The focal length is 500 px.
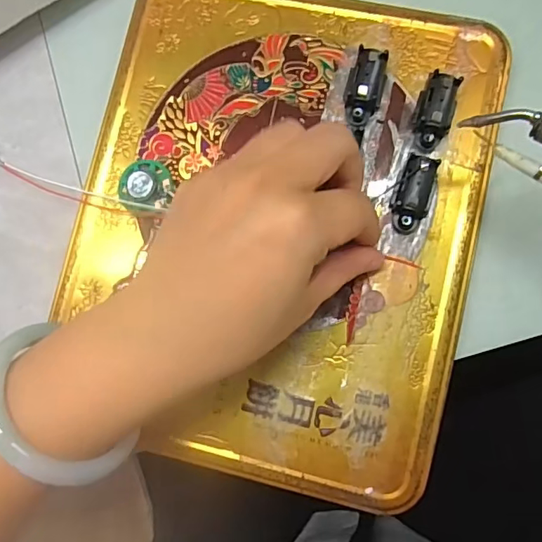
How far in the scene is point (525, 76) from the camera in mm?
249

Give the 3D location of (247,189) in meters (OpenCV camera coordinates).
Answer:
(-0.008, -0.029, 0.177)

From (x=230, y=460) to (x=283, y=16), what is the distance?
0.723ft

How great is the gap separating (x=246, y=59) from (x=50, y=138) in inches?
4.61

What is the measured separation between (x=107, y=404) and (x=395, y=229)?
14.6 centimetres

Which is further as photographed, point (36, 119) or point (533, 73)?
point (36, 119)

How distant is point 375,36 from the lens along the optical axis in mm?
247

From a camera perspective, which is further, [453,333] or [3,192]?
[3,192]

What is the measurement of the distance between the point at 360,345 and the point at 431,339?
0.107ft

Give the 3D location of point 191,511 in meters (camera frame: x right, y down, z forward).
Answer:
(-0.074, 0.225, 0.476)

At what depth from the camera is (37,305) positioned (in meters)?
0.270

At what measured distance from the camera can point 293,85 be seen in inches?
9.79

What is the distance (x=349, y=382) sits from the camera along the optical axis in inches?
9.13

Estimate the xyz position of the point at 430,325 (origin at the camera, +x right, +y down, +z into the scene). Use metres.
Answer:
(0.074, 0.025, 0.231)

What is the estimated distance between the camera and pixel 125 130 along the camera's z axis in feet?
0.845

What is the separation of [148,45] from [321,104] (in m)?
0.097

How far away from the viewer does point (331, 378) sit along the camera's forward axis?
23.3 centimetres

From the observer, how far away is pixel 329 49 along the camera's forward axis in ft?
0.816

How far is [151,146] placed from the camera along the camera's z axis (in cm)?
25.4

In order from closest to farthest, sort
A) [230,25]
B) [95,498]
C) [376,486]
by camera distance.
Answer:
[376,486] < [230,25] < [95,498]

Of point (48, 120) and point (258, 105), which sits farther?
point (48, 120)

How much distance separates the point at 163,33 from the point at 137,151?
6.4 cm

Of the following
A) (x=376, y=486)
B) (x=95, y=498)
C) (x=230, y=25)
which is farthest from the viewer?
(x=95, y=498)
